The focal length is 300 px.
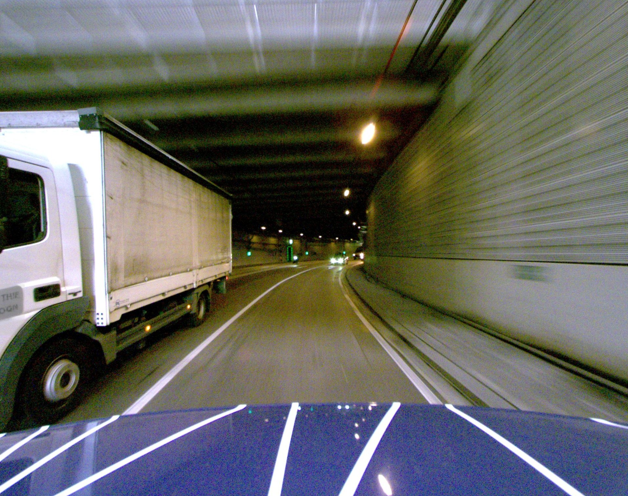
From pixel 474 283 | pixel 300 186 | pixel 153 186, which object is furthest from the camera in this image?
pixel 300 186

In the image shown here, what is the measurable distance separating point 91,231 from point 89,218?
0.16m

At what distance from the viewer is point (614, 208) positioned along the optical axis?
3.20 m

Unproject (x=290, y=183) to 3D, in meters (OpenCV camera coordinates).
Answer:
(-1.29, -3.34, 15.47)

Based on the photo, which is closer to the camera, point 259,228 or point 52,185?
point 52,185

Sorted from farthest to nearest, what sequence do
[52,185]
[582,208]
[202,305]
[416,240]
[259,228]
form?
[259,228] → [416,240] → [202,305] → [582,208] → [52,185]

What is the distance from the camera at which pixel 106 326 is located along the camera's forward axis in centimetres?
308

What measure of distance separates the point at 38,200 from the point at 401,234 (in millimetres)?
9628

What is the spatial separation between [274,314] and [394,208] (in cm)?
619

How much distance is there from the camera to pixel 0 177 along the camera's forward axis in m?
2.21

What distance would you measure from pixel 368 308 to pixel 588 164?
6.06 m

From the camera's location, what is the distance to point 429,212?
791cm

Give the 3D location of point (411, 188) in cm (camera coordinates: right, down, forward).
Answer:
(290, -178, 930)

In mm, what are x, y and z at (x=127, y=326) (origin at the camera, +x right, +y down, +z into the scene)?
(-2495, 1049, 3826)

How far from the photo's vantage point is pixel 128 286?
11.4 feet

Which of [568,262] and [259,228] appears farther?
[259,228]

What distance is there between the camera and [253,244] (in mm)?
35890

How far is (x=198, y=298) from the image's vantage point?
592 cm

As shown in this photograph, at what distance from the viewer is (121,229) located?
3.35 m

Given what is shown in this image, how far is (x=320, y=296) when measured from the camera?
37.9 feet

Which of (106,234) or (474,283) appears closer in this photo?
(106,234)

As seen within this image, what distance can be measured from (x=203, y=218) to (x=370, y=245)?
13.4 metres

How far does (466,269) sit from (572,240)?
97.3 inches
